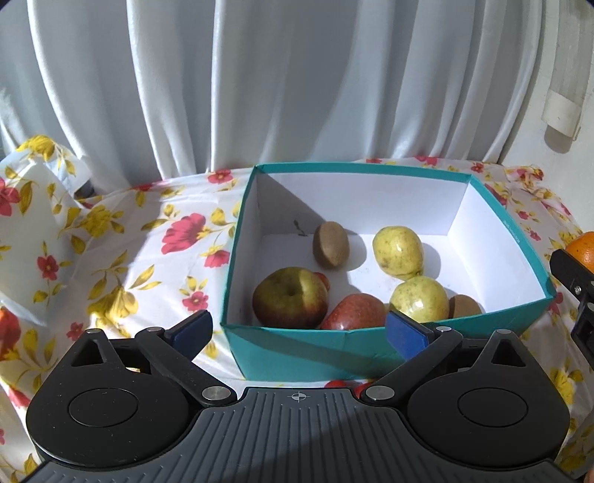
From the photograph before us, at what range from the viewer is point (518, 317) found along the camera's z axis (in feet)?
0.56

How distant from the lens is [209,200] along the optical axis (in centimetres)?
43.6

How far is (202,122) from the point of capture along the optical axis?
0.41 meters

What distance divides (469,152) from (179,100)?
0.65 meters

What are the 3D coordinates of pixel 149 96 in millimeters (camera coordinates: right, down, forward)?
(-221, -223, 330)

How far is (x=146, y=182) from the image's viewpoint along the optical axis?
18.41 inches

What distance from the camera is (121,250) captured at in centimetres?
35.5

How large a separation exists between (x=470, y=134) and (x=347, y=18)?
0.40 meters

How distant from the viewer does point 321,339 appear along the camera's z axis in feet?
0.54

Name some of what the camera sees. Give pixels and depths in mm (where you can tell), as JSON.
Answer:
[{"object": "pleated white curtain", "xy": [279, 81], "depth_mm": 387}, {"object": "brown kiwi", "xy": [330, 243], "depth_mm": 316}, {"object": "small red cherry tomato", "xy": [322, 278]}, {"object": "red apple", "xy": [354, 312], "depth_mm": 214}, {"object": "green-and-red apple", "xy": [291, 296], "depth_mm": 237}, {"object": "white tablecloth", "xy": [123, 253], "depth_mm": 352}]

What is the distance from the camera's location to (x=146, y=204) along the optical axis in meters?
0.43

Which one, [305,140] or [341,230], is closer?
[341,230]

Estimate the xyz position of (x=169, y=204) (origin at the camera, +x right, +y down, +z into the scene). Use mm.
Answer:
(-216, -68, 432)

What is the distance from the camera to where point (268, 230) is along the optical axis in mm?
371

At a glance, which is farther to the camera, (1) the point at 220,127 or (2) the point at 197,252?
(1) the point at 220,127

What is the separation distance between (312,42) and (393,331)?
42.8 centimetres

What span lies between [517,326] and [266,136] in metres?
0.46

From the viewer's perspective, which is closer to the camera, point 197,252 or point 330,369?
point 330,369
